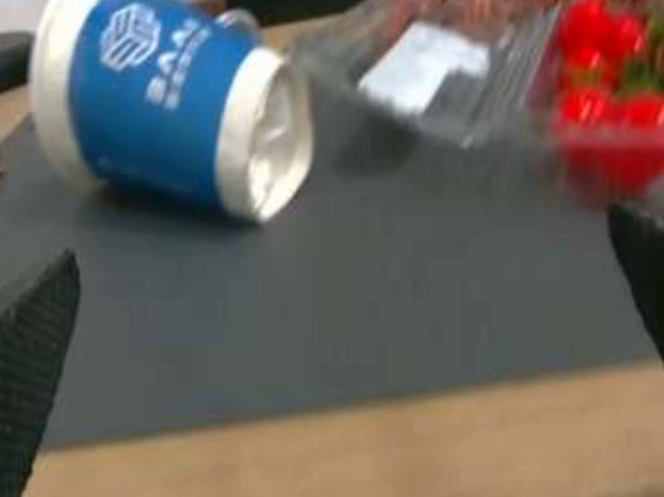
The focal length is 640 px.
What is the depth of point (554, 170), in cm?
26.9
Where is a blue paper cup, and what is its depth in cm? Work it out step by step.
Position in the image: (157, 97)
Edge pixels: (33, 54), (309, 116)
Apparent size = √((309 − 33)² + (116 − 54)²) = 283 px
Physical size ≈ 13.0 cm
Depth = focal length × physical size ÷ apparent size = 640 × 13.0 ÷ 283 = 29.4 cm
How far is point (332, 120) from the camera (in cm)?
38.4
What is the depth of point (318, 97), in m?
0.42
